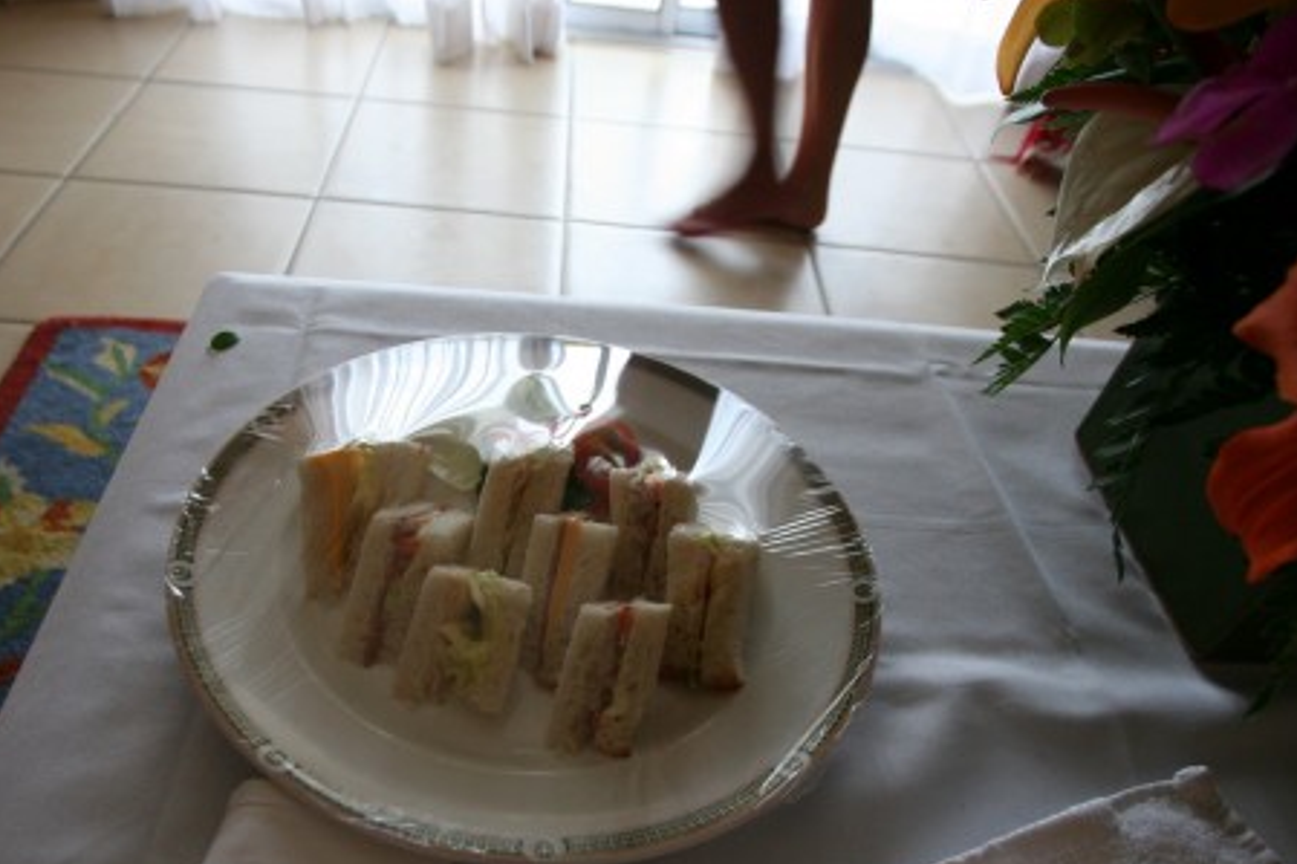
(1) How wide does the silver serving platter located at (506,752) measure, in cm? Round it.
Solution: About 26 centimetres, judging by the image.
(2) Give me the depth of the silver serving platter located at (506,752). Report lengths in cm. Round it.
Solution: It's 41 centimetres away.
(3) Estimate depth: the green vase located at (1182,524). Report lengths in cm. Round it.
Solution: Roughly 44 centimetres from the viewpoint.
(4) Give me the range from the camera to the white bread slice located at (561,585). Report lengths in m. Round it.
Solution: 0.43 metres from the camera.
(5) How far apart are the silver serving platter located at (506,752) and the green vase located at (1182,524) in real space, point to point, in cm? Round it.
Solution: It's about 27 centimetres.
